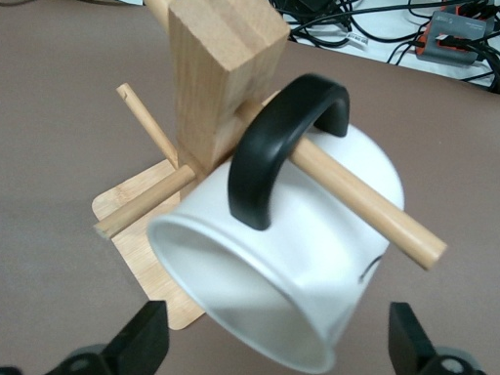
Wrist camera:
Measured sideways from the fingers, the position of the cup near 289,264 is 0.6 centimetres to the right.
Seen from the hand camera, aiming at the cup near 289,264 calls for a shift up.
